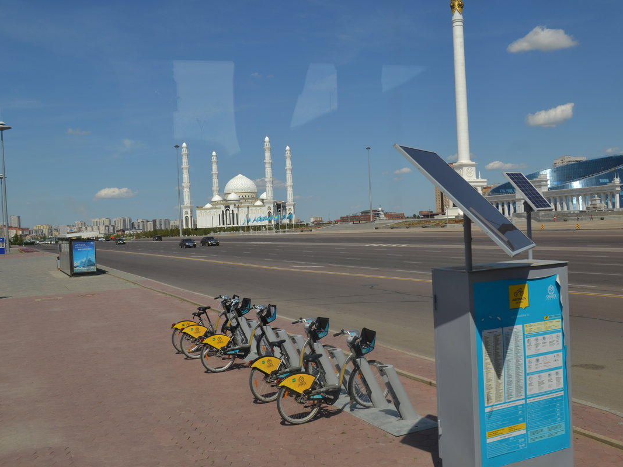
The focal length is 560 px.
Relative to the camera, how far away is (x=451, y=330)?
169 inches

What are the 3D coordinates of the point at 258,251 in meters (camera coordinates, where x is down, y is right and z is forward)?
(1.40, -4.02, 42.61)

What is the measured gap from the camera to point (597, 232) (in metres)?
42.8

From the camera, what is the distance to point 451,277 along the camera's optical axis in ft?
13.9

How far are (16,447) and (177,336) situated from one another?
4213 mm

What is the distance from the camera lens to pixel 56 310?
50.6ft

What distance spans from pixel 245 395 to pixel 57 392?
8.15 ft

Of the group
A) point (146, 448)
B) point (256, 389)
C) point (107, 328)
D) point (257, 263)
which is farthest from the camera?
point (257, 263)

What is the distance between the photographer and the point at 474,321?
4089mm

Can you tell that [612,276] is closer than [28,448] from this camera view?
No

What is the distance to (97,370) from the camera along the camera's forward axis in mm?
8321

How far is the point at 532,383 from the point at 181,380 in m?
4.88

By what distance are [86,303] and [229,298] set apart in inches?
359

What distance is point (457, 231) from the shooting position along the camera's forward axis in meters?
58.1

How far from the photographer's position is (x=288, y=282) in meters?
19.9

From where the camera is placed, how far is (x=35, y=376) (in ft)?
26.7

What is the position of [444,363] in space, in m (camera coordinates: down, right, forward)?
(1.02, 1.05, 4.40)

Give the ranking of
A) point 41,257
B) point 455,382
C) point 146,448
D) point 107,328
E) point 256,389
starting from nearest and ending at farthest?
point 455,382 < point 146,448 < point 256,389 < point 107,328 < point 41,257

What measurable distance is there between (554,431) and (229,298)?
19.2 feet

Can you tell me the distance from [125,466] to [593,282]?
47.9 feet

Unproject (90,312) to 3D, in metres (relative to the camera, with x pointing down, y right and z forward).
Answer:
(2.06, -5.81, 14.86)

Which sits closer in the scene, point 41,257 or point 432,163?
point 432,163

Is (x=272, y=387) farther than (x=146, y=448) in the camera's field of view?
Yes
